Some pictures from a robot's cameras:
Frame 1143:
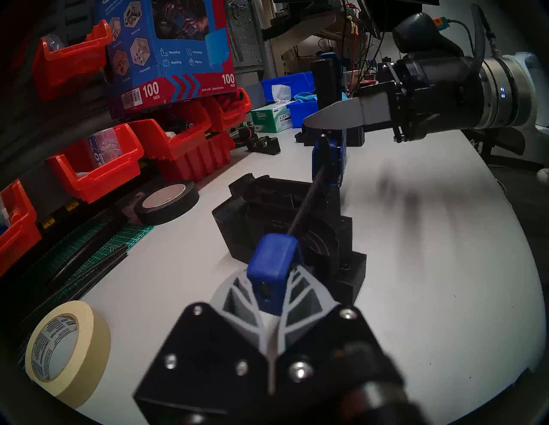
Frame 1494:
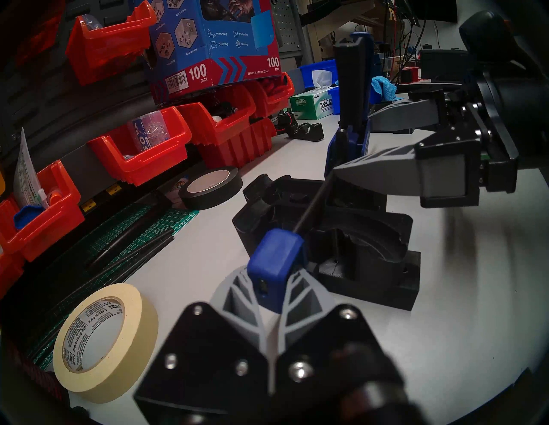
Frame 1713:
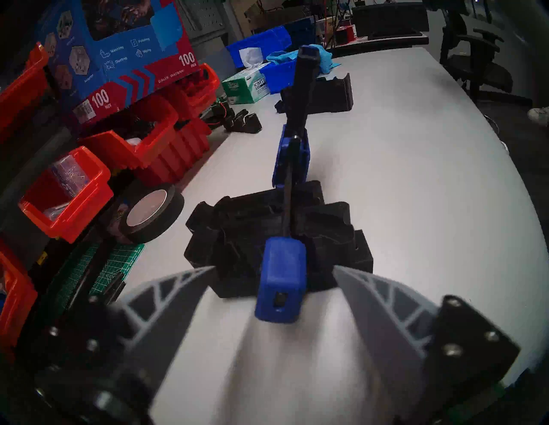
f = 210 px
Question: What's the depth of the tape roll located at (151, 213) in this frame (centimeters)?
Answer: roughly 29.7 cm

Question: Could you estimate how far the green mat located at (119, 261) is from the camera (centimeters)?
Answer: roughly 28.6 cm

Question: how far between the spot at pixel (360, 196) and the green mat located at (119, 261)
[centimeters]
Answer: roughly 34.6 cm

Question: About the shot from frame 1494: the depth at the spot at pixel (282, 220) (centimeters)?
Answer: roughly 16.0 cm

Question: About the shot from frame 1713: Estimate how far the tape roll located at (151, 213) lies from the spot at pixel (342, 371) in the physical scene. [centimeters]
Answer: roughly 30.5 cm

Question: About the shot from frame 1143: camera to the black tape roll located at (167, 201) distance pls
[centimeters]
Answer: roughly 32.7 cm

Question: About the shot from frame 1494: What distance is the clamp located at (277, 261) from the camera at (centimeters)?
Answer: roughly 10.1 cm

